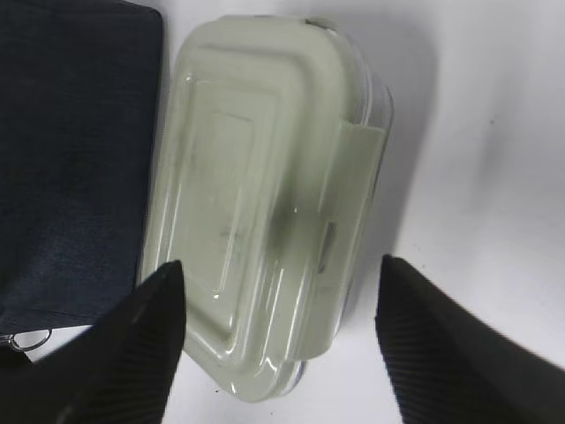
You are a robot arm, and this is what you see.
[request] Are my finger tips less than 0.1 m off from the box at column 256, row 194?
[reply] Yes.
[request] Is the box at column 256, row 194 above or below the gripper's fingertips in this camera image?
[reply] Above.
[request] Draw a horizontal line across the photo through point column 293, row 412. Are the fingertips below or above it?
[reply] Above.
